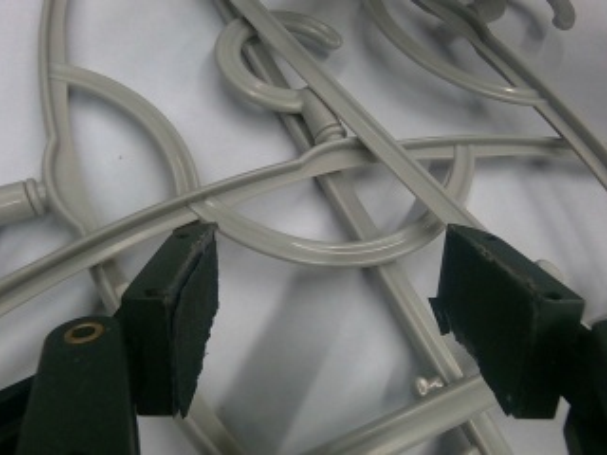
(1) Measure the straight-line distance from the surface at (414, 338) to the surface at (61, 54).
Solution: 18.7 cm.
(2) How much distance separates the camera from the surface at (139, 218)?
Solution: 14.0 cm.
(3) More than 28 cm between the camera and the surface at (61, 54)? Reply YES or NO.
Solution: NO.
(4) Compute the norm of the vector from the surface at (61, 116) to the surface at (416, 378).
Solution: 16.5 cm.
(5) I want to know how far the surface at (139, 218) is from the surface at (416, 281).
Solution: 10.7 cm.
(6) Is the surface at (293, 101) less than 9 cm from the camera? Reply YES or NO.
Solution: NO.
(7) Which of the surface at (416, 378) and the surface at (416, 281) is the camera farther from?
Solution: The surface at (416, 281).
